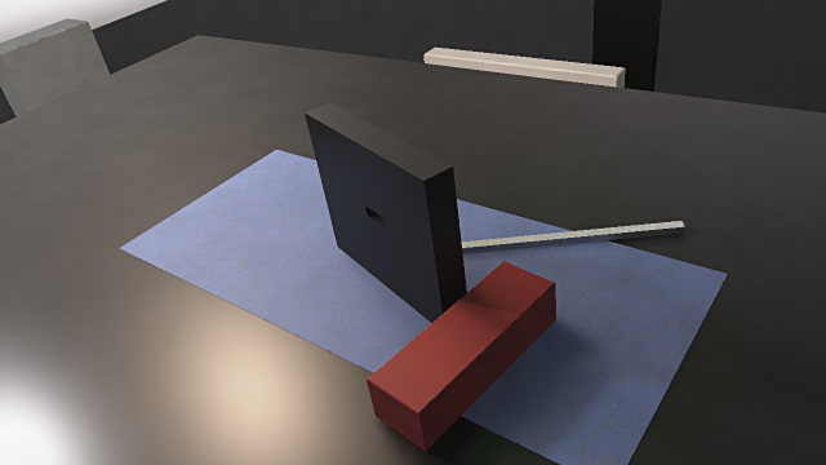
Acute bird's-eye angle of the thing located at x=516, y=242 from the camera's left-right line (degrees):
1
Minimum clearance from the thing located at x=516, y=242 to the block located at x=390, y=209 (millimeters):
10
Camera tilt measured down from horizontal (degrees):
35
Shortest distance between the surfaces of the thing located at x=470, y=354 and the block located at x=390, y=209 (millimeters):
8
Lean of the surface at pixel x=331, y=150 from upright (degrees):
0
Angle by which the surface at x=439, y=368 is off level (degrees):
0
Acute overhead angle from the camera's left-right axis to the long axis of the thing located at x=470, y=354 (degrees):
47
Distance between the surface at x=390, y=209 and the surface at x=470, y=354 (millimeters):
119
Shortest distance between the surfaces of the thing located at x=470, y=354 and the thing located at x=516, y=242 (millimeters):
60
